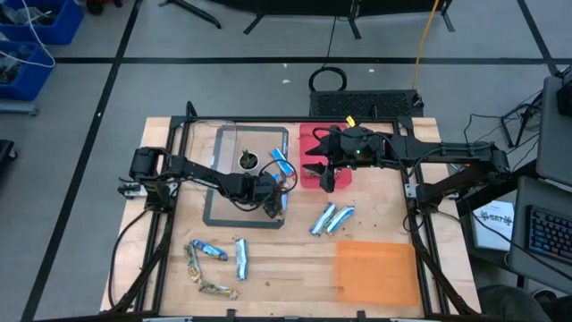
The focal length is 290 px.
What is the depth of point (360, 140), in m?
0.623
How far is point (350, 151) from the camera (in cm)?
70.7
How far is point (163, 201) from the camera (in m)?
0.901
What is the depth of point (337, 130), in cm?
76.5
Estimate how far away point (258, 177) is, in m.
0.955
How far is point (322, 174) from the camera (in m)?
0.711
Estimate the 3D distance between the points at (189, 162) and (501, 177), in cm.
74.7
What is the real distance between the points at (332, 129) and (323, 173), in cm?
13.3
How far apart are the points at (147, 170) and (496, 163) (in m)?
0.833
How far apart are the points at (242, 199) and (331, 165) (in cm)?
26.8
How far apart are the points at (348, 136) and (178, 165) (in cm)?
41.1
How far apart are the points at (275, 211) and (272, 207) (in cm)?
1.9
